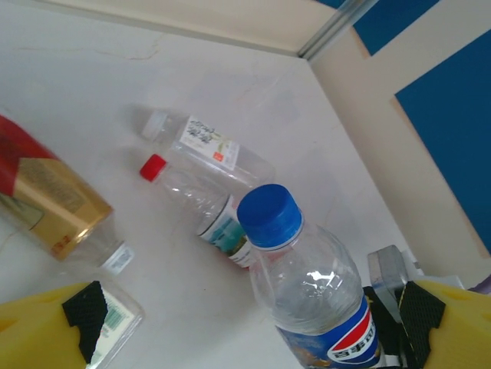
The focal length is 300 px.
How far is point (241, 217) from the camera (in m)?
0.154
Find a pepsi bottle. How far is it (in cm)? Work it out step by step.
Position in the image: (322, 308)
Endpoints: (256, 296), (354, 265)
Span in the image = sqrt((354 - 256)^2 + (296 - 265)^2) = 103 px
True span: about 6.4 cm
Depth = focal length * true span / span in the image = 300 * 6.4 / 103 = 18.6 cm
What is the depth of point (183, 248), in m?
0.367
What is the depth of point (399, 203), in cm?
74.3
